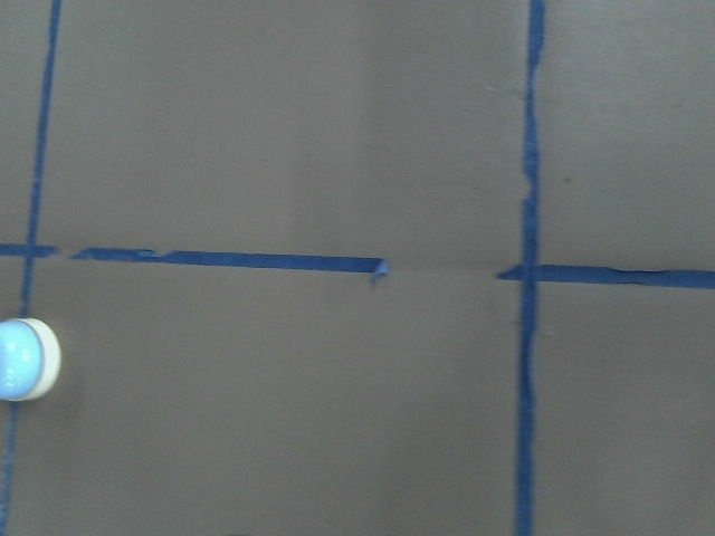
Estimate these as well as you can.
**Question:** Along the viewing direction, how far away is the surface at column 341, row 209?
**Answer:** 354 mm.

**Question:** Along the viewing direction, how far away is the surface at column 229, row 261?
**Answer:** 374 mm.

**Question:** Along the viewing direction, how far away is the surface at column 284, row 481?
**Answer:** 347 mm.

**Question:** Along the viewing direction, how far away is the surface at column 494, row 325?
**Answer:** 319 mm.

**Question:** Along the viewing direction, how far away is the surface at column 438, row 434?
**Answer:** 322 mm.

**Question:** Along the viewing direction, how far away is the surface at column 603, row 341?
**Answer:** 301 mm.

